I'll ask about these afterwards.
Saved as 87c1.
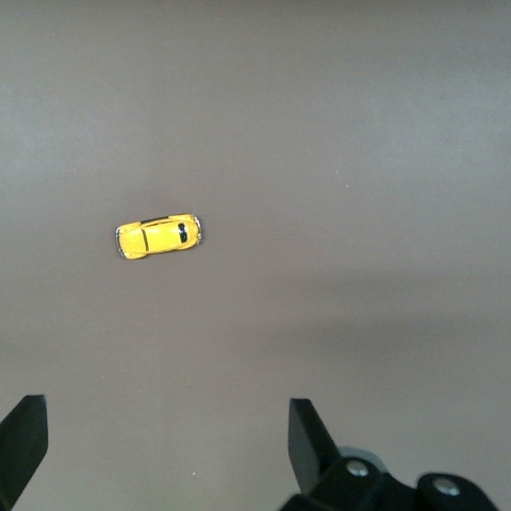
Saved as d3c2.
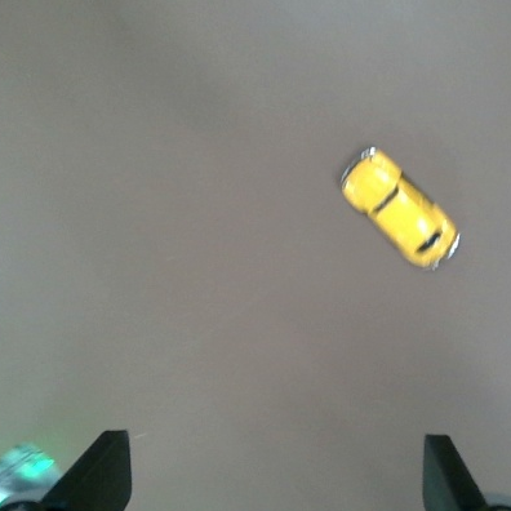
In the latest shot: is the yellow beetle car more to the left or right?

right

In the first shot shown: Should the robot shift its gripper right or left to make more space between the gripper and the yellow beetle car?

right

